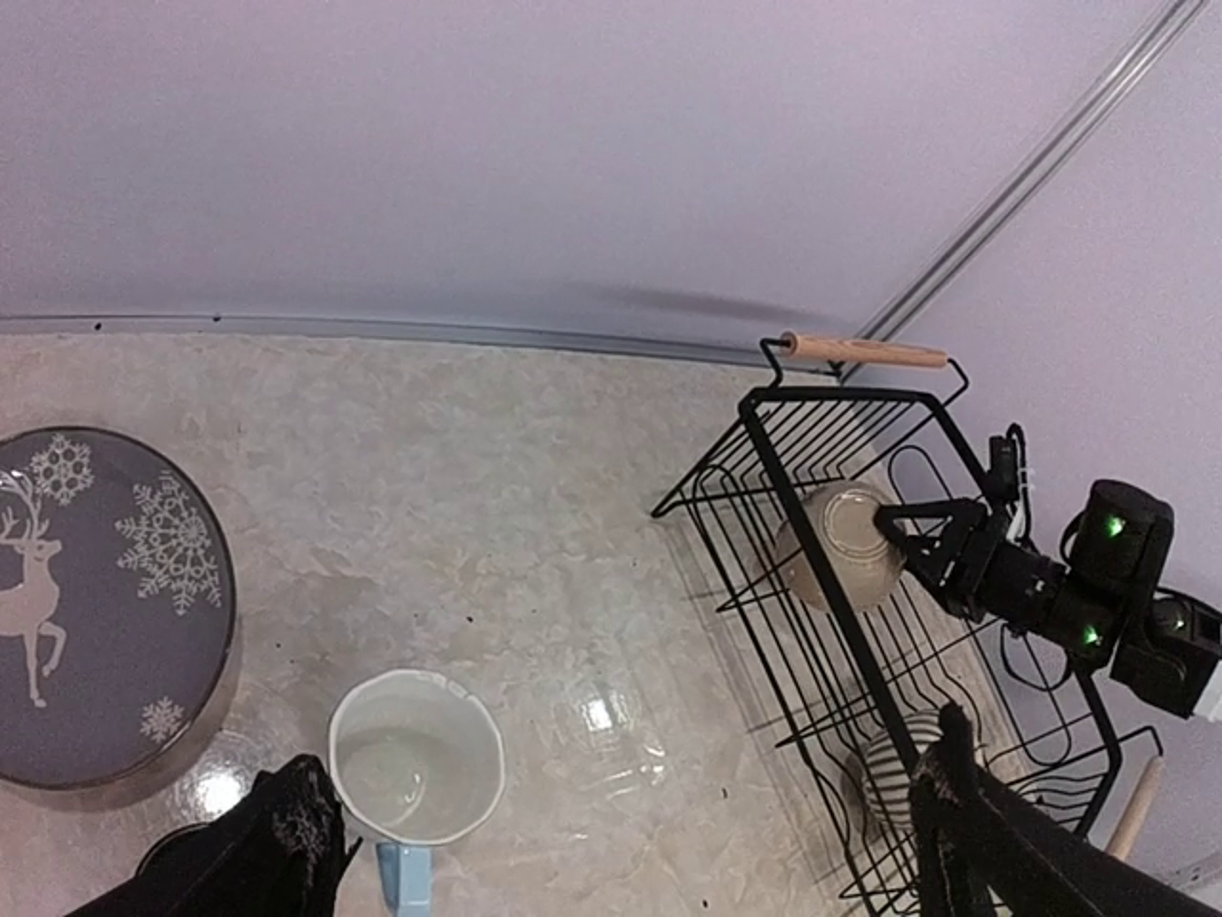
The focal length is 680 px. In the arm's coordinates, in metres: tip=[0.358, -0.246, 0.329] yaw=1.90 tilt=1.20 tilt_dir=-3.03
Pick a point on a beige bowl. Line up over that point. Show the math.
Beige bowl: pixel (867, 564)
Where the gripper would land: (353, 874)
Gap right in the picture ≈ 0.324 m
Gap up in the picture ≈ 0.224 m
Picture right, in the arm's axes = (cos(yaw), sin(yaw)) = (cos(1.90), sin(1.90)) = (-0.323, 0.946)
Picture up, in the arm's axes = (-sin(yaw), cos(yaw)) = (-0.946, -0.323)
Move = gap right · picture right + gap up · picture up = 0.324 · (-0.323, 0.946) + 0.224 · (-0.946, -0.323) = (-0.317, 0.234) m
New position = tip + move = (0.358, -0.246) + (-0.317, 0.234) = (0.041, -0.012) m
Distance to move = √((-0.317)² + 0.234²) = 0.394 m
Lined up already (within 0.02 m)? 0.394 ≥ 0.02, so no
